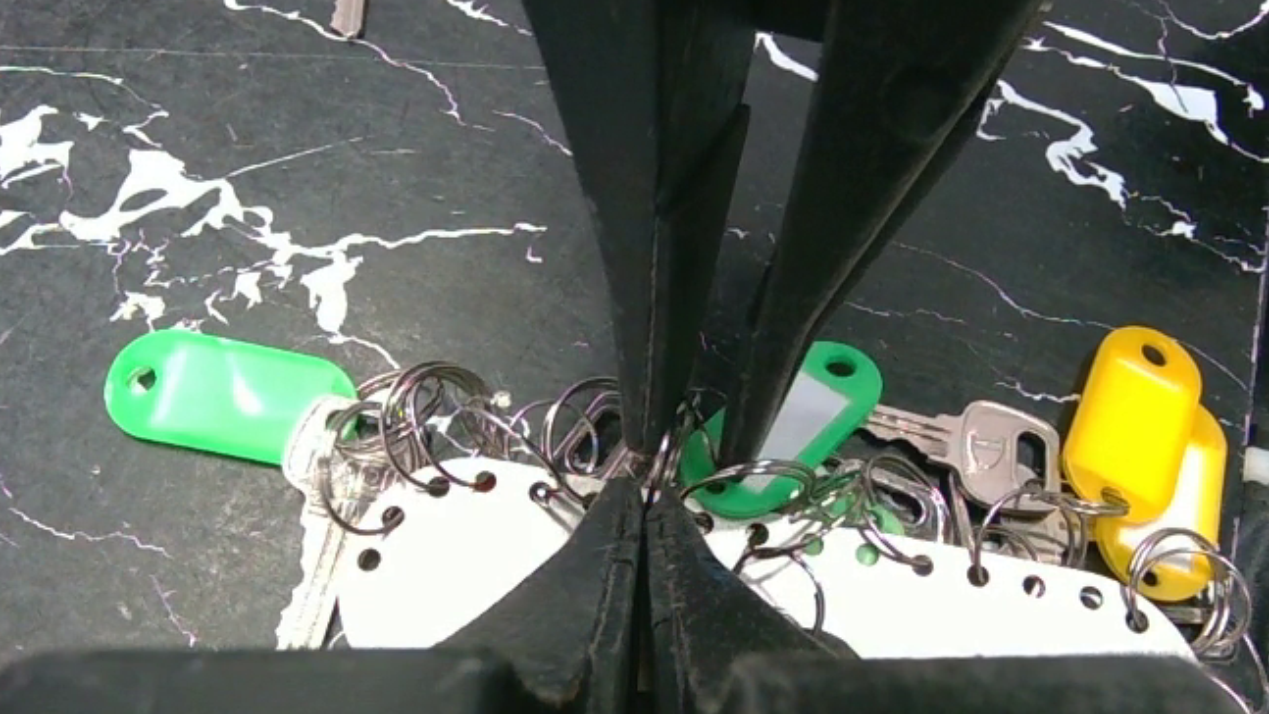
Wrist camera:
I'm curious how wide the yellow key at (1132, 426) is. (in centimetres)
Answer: 2.2
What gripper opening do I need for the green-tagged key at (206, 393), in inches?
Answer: 0.9
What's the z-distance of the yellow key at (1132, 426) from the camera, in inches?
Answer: 6.6
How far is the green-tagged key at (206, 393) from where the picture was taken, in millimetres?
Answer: 159
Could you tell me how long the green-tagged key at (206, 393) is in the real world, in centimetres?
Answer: 4.0
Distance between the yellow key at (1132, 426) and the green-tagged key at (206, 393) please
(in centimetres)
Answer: 17.9
